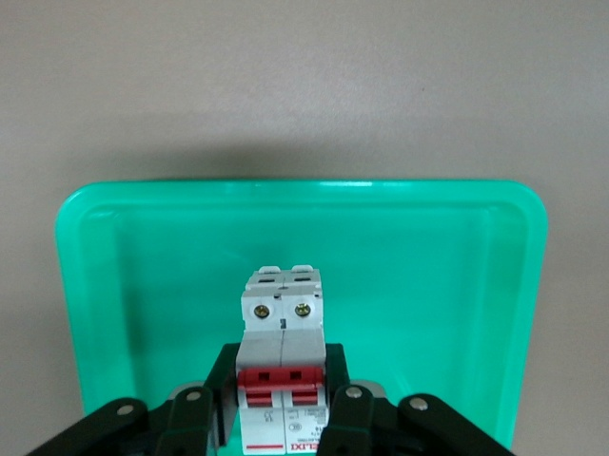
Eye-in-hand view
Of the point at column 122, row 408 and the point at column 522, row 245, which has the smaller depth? the point at column 122, row 408
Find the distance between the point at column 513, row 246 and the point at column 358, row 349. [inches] 5.6 inches
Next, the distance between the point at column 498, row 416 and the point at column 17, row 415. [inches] 15.3 inches
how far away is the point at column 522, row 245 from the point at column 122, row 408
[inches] 10.1 inches
